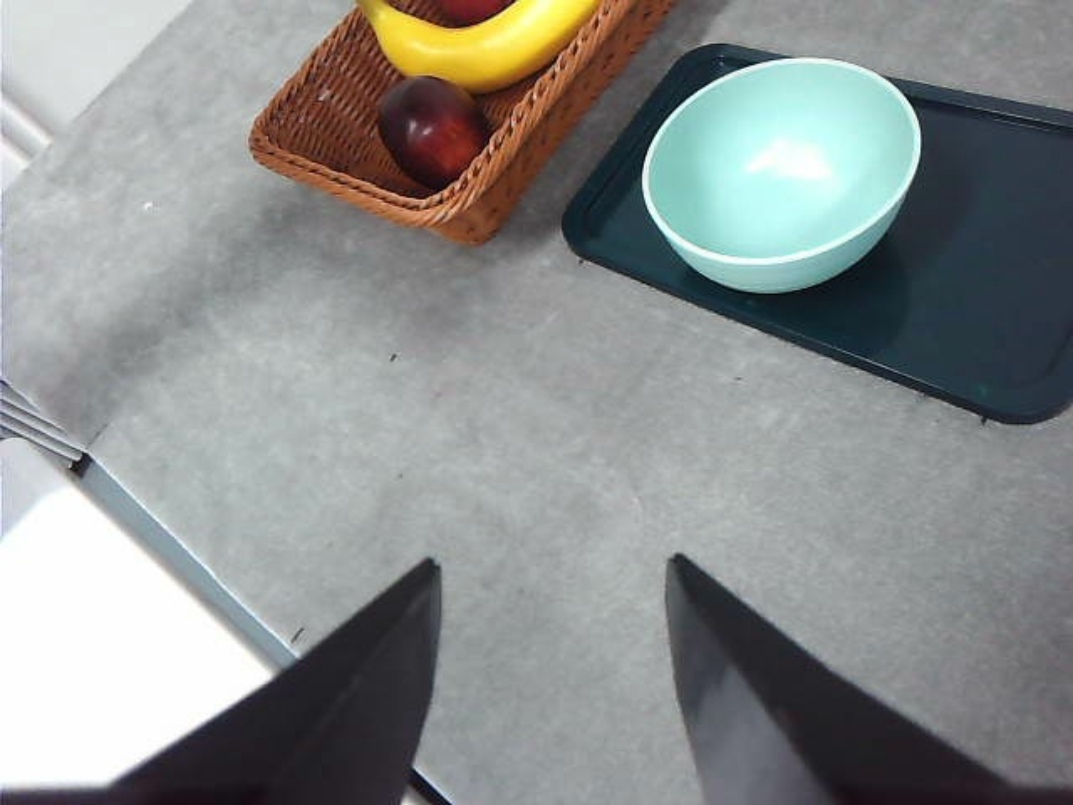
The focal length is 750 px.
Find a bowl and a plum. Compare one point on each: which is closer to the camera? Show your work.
Bowl: at (783, 168), depth: about 39.5 cm
Plum: at (433, 133), depth: about 43.6 cm
Compare the depths: 39.5 < 43.6
Closer to the camera: bowl
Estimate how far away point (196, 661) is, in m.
0.385
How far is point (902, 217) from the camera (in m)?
0.373
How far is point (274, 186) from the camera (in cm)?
55.3
